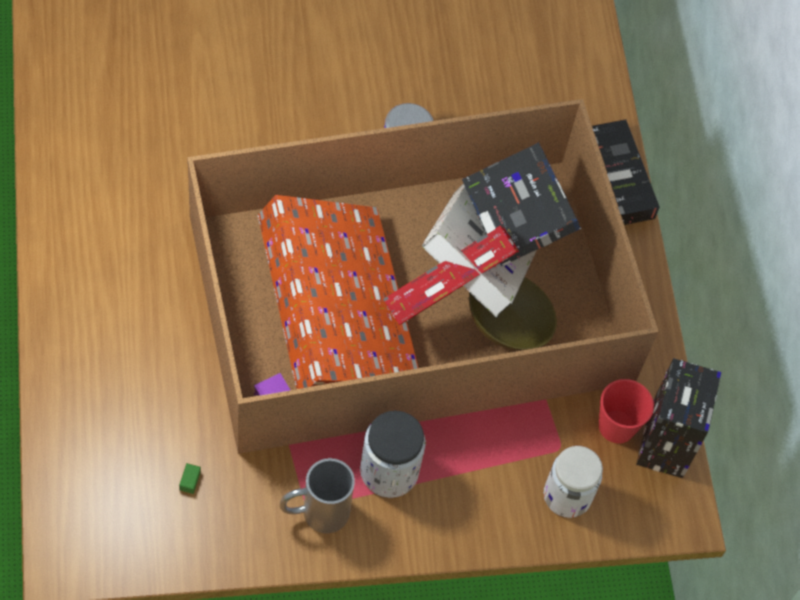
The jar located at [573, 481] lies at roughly 256 cm from the camera.
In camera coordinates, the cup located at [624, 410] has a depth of 273 cm.
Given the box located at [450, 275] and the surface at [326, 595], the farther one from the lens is the surface at [326, 595].
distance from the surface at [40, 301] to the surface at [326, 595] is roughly 100 cm
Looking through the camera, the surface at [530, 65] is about 302 cm away.
